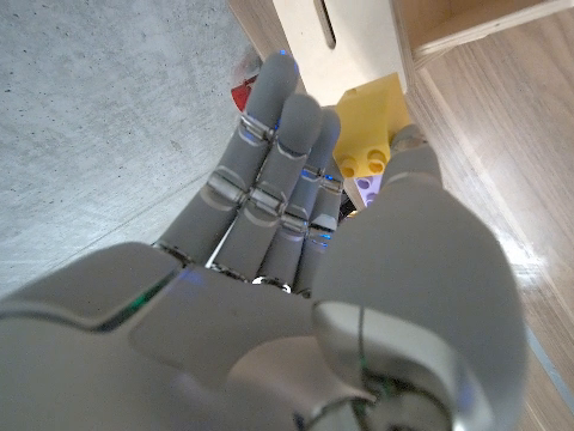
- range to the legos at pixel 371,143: 12.4 centimetres
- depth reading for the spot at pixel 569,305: 26.8 centimetres
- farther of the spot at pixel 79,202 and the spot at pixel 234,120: the spot at pixel 234,120
